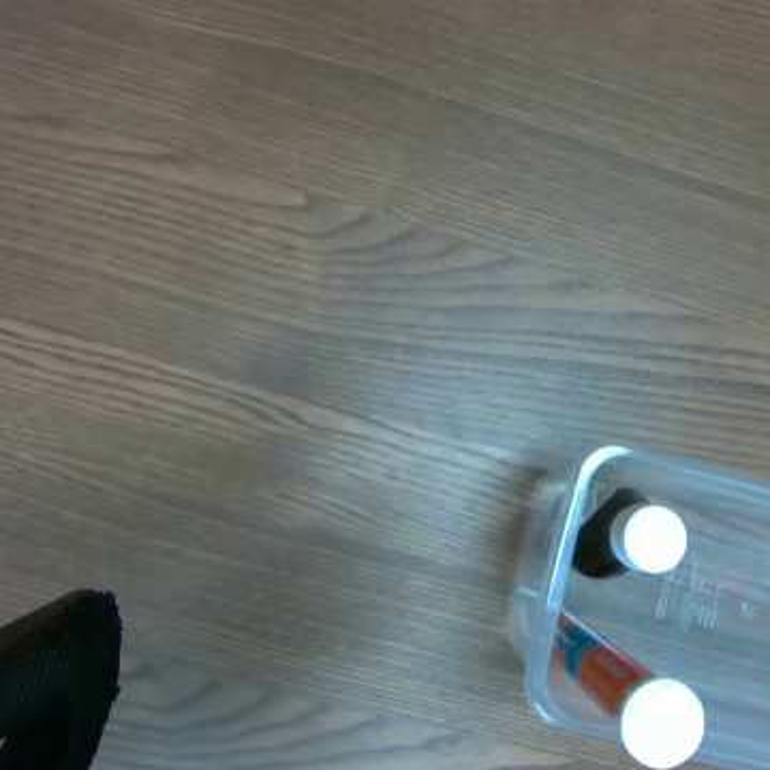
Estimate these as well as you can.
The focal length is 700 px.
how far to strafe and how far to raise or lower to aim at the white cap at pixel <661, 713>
85mm to the right / 163mm down.
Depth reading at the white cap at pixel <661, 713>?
About 272mm.
